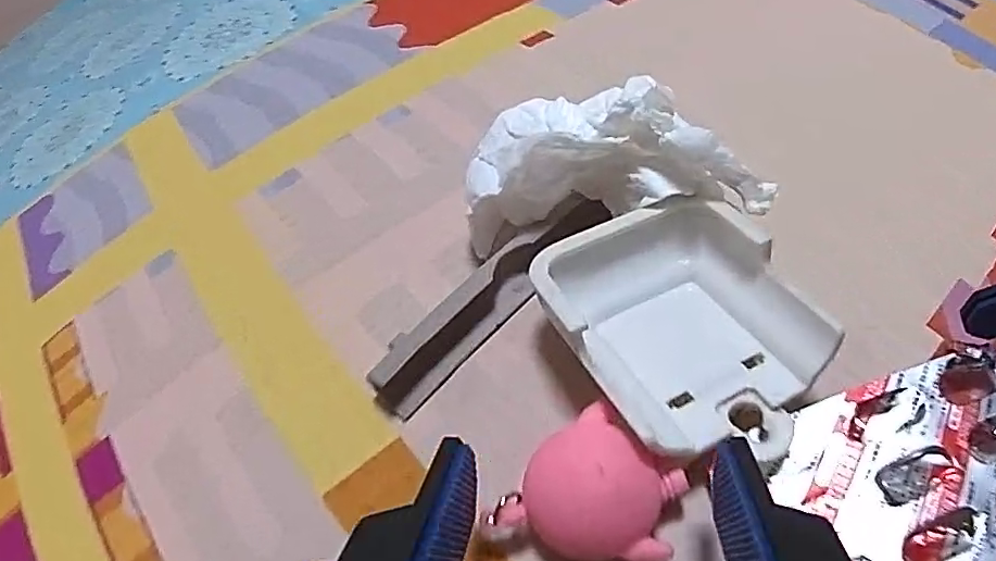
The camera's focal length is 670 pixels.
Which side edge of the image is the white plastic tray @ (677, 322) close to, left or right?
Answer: Right
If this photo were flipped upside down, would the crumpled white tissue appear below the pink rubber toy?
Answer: Yes
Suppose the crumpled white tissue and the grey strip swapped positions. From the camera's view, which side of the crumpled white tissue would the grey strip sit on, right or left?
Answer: Right
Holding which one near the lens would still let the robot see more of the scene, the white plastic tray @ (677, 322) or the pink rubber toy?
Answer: The pink rubber toy
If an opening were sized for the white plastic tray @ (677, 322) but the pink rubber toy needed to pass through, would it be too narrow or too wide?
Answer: Too wide
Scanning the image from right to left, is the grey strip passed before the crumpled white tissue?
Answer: No
